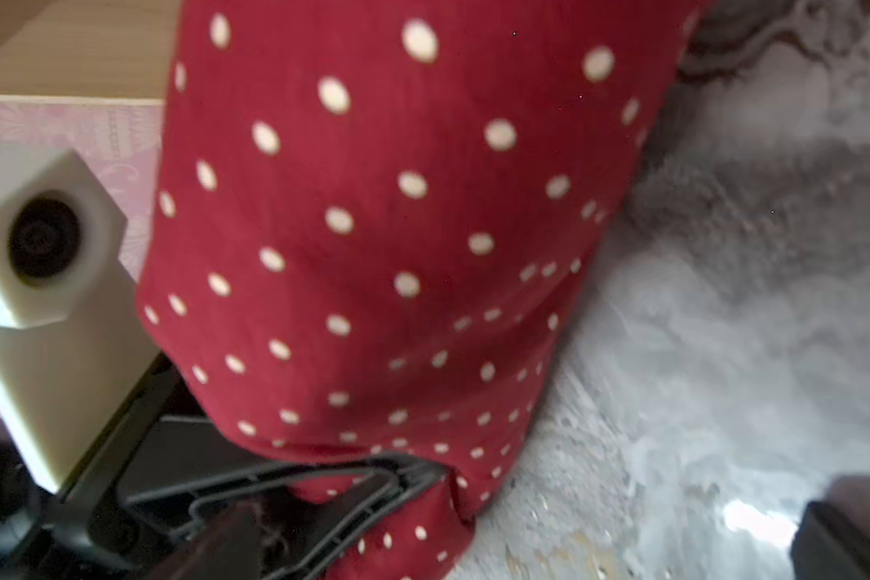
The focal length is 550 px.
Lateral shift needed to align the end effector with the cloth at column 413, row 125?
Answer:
0.5 in left
